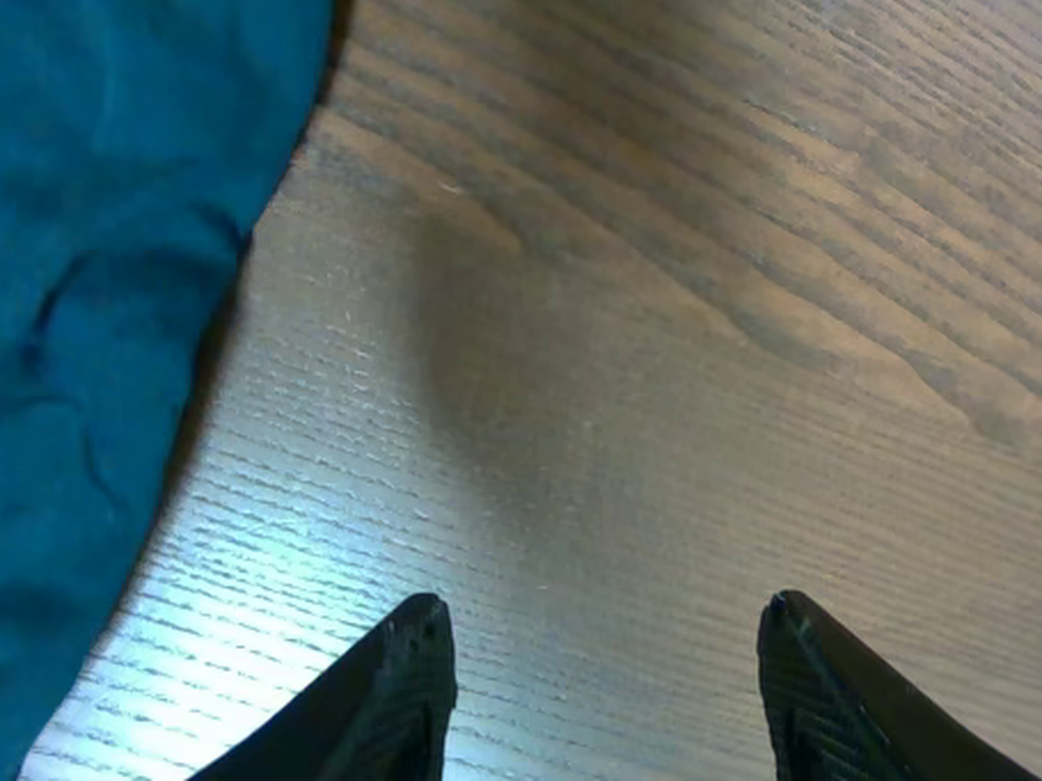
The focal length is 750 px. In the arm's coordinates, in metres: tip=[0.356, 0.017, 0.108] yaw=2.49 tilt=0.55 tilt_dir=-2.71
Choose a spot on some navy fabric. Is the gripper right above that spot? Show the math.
Navy fabric: pixel (95, 83)
Spot straight below the gripper: (489, 497)
Error right in the picture ~ -0.092 m
Error up in the picture ~ 0.097 m
Picture right, in the arm's axes = (cos(yaw), sin(yaw)) = (cos(2.49), sin(2.49)) = (-0.795, 0.606)
Picture up, in the arm's axes = (-sin(yaw), cos(yaw)) = (-0.606, -0.795)
Move = error right * picture right + error up * picture up = -0.092 * (-0.795, 0.606) + 0.097 * (-0.606, -0.795) = (0.014, -0.133) m
Goal = tip + move = (0.356, 0.017) + (0.014, -0.133) = (0.370, -0.116) m
Length of the move = sqrt(0.014**2 + (-0.133)**2) = 0.134 m
Lined up (within 0.02 m)? 0.134 >= 0.02, so no
